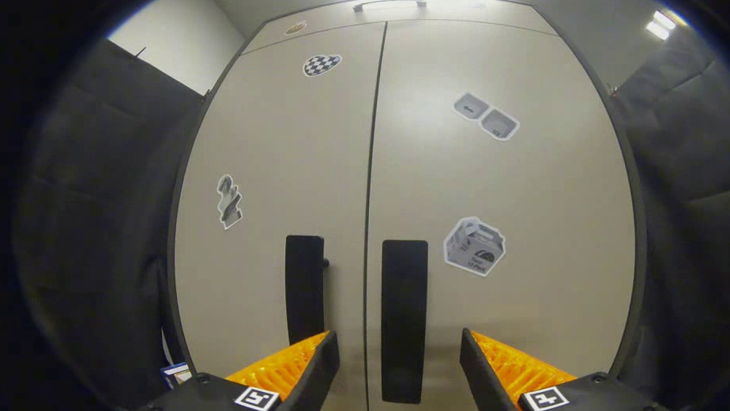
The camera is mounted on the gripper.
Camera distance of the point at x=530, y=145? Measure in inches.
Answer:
Depth: 7.3 in.
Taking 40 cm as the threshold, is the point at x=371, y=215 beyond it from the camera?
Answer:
no
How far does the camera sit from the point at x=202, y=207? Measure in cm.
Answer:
Around 26.6 cm.
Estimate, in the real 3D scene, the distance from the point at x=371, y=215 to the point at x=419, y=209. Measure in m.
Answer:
Around 0.040 m, point to point.
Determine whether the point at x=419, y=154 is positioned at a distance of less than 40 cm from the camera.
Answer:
yes
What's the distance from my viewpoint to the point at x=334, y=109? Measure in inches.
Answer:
It's 9.6 in away.
